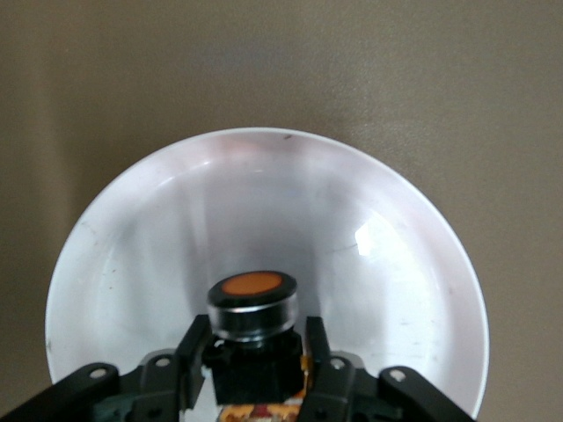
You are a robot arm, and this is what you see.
(1) Distance of the spot at pixel (x=429, y=402) from the lens? I need it in centimetres. Roughly is fine. Digits only.
Solution: 10
(2) Compute the depth of the spot at pixel (x=259, y=180) in camera coordinates. I need it in centimetres. Roughly is fine. Digits only.
Solution: 15
(3) How far does the spot at pixel (x=88, y=33) sit from the spot at pixel (x=517, y=80)? I need it in centimetres. Roughly is fine. Digits only.
Solution: 18
